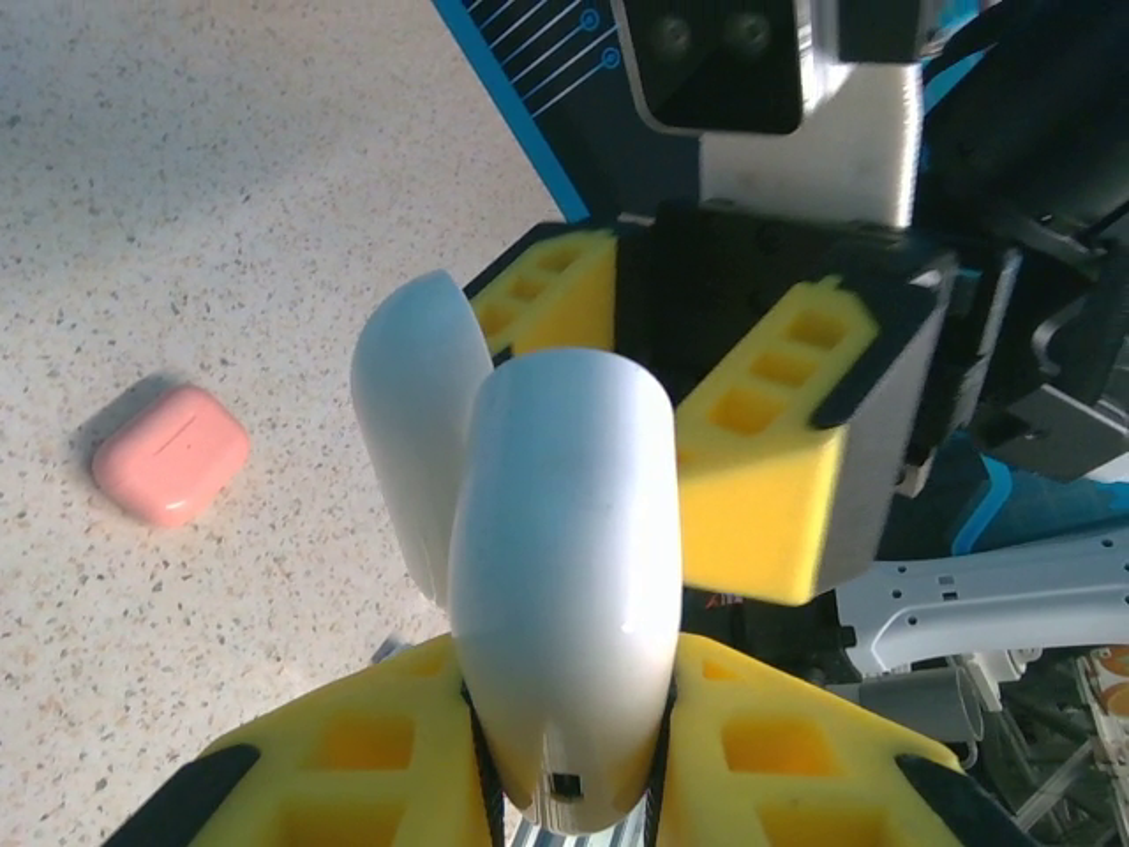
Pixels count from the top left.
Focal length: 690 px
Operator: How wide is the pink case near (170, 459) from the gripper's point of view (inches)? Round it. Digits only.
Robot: 2
